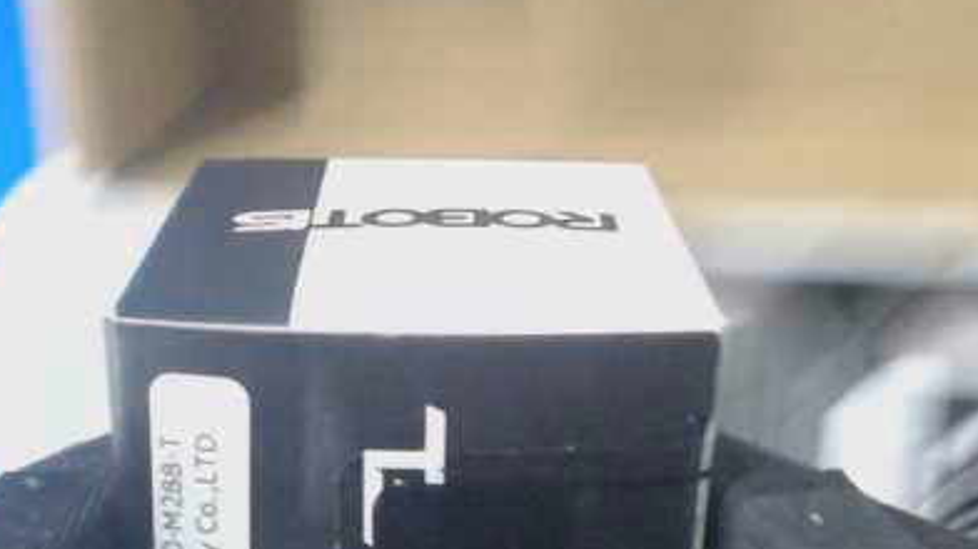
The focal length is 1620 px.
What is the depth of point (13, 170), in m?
0.324
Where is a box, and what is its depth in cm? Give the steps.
Location: (410, 388)
Opposite edges: (134, 540), (700, 544)
Span in pixels = sqrt((700 - 134)^2 + (544 - 540)^2) = 566 px
True span ≈ 4.5 cm
Depth = focal length * true span / span in pixels = 1620 * 4.5 / 566 = 12.9 cm
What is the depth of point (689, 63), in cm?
29.5
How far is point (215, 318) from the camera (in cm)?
12.4
